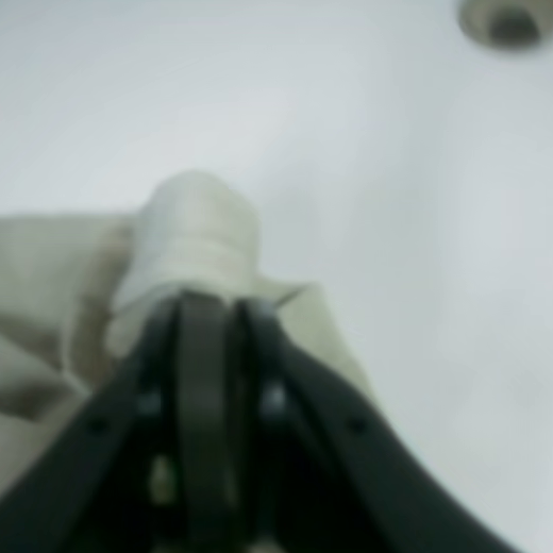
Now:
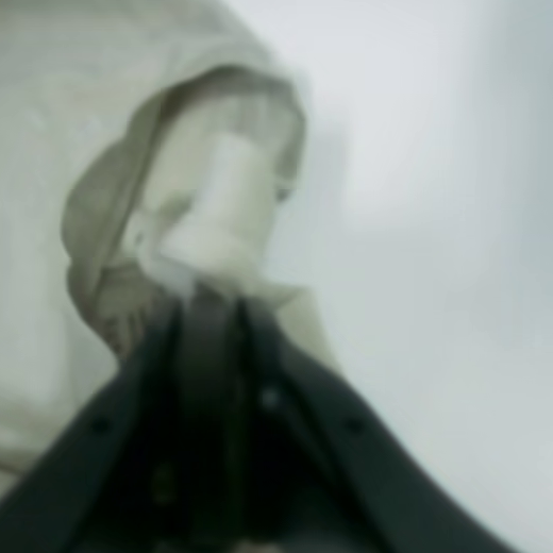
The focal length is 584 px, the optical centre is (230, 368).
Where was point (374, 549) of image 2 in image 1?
on the gripper
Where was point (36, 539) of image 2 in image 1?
on the gripper
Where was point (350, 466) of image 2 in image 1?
on the gripper
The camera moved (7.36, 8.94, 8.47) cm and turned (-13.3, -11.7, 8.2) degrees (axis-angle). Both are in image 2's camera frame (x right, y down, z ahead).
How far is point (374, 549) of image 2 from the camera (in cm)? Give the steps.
In image 1: it moves with the camera, so can't triangulate
Depth ≈ 6.5 cm
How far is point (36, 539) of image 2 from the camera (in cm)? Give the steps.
In image 1: it moves with the camera, so can't triangulate
Depth ≈ 6.5 cm
